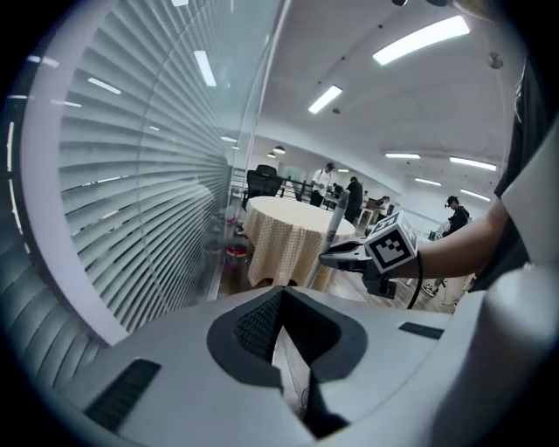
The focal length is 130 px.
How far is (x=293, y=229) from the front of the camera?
0.780 m

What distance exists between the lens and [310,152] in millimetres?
4103

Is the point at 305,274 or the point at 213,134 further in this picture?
the point at 305,274

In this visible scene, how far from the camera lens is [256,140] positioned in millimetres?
4042

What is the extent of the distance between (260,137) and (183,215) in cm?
429.9

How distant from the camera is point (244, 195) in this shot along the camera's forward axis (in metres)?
2.081

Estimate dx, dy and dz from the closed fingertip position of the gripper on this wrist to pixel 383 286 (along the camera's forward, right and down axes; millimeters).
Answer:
(96, 191, 73)

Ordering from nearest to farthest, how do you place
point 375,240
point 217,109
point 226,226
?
point 375,240, point 217,109, point 226,226

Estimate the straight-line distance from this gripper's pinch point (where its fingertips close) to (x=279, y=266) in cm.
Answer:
75.8

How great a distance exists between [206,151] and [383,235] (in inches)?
22.73

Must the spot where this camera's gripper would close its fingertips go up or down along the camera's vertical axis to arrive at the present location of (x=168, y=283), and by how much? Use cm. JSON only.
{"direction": "down", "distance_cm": 11.0}

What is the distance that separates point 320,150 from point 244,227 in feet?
14.064

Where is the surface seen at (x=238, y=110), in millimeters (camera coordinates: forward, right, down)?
(661, -272, -706)

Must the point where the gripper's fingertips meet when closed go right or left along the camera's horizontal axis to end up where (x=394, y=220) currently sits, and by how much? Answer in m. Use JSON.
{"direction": "right", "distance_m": 0.178}

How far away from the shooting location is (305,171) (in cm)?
523.8

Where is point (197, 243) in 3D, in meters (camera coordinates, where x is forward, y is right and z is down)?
(0.519, -0.365, 0.090)

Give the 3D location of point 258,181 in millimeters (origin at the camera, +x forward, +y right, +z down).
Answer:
(1832, -334, -596)

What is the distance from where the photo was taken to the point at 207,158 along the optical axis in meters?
0.448

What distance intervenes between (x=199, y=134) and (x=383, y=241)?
1.723 feet

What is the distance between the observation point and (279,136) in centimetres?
368.9

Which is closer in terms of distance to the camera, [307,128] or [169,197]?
[169,197]

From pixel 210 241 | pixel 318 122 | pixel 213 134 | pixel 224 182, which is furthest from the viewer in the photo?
pixel 318 122

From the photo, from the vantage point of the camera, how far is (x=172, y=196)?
0.871 feet

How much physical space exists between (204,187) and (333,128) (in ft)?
16.238

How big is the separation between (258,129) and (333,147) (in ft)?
8.387

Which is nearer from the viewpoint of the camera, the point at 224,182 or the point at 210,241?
the point at 210,241

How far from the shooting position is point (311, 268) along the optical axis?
0.834 metres
